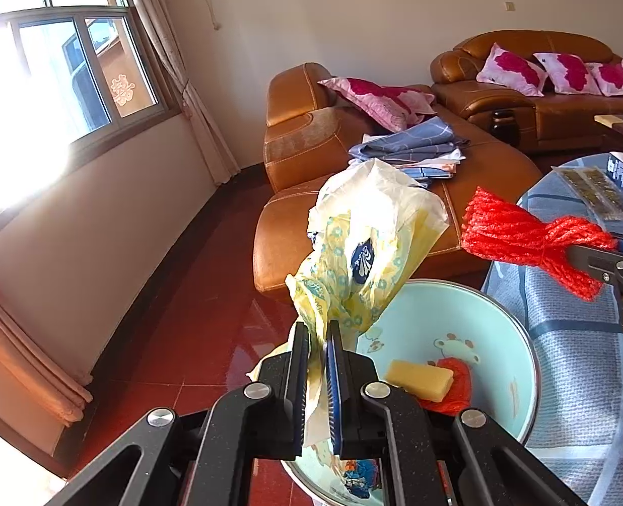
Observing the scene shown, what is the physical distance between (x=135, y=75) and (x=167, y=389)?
2262mm

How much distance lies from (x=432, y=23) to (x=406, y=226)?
2734mm

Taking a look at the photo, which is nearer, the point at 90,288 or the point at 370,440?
the point at 370,440

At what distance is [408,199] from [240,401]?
94mm

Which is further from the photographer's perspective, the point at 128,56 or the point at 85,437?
the point at 128,56

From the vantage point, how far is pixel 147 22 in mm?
1638

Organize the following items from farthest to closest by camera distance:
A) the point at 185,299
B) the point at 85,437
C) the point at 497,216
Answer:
1. the point at 185,299
2. the point at 85,437
3. the point at 497,216

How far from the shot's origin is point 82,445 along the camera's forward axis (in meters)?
0.85

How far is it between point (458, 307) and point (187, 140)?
2443 mm

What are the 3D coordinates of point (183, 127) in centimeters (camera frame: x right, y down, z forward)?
(-102.2, -100.4, 219.0)

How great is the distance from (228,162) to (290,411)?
8.967 feet

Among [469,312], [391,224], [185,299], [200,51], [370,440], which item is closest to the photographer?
[370,440]

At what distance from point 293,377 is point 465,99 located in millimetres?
1971

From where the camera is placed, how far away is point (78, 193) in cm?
119.6

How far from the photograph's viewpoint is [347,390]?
7.9 cm

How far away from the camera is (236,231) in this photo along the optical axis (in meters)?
2.02

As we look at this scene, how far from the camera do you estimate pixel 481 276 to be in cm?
80.2

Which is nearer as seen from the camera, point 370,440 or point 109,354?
point 370,440

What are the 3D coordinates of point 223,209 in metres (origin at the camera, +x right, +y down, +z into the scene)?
(-0.706, -0.349, 2.426)

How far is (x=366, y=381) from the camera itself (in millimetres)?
86

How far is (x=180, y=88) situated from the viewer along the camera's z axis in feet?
6.77

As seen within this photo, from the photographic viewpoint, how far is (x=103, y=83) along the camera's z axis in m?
1.41

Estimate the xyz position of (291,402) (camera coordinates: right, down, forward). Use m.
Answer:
(-0.006, 0.040, 0.077)
